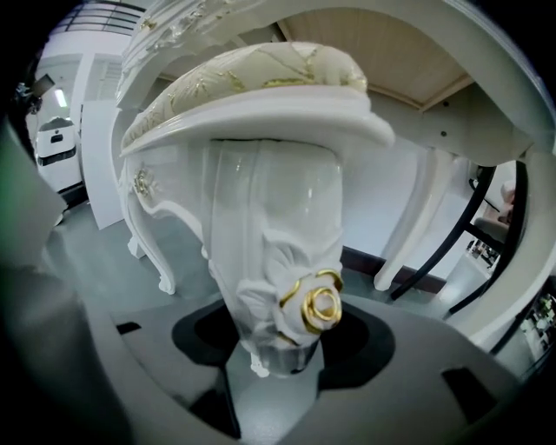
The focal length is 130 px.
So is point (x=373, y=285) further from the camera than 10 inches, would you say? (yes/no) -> yes
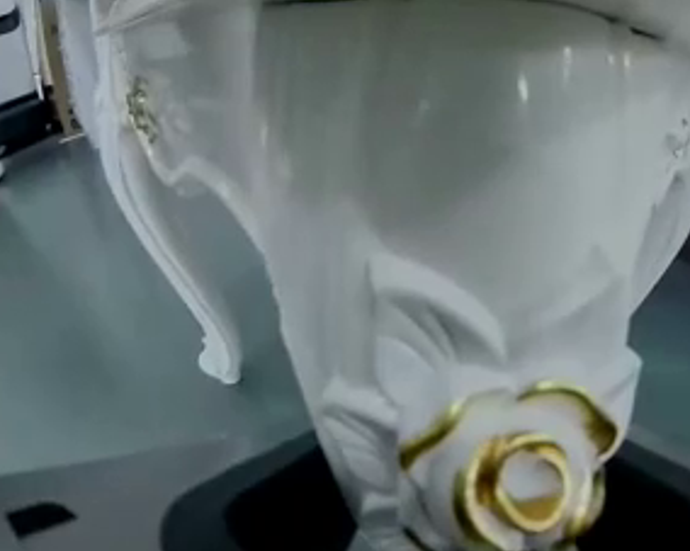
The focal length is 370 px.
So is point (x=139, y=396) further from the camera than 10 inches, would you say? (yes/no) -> yes
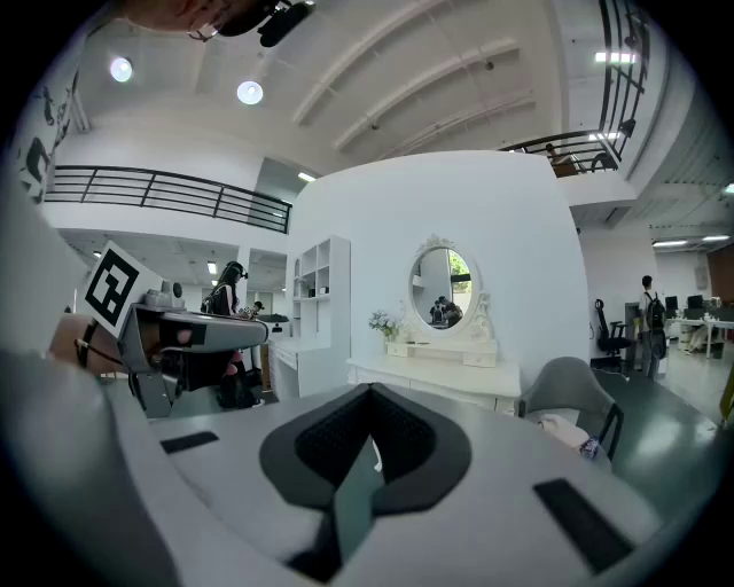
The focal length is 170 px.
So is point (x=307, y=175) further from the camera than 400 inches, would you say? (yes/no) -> no
